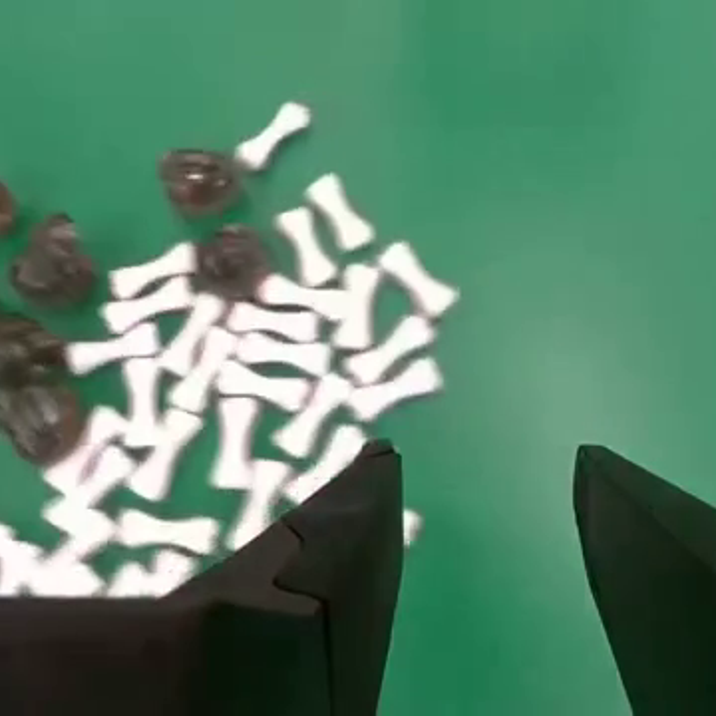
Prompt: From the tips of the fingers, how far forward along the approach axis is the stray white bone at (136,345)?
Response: 7.6 centimeters

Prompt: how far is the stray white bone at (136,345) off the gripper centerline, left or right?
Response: left by 9.3 centimeters

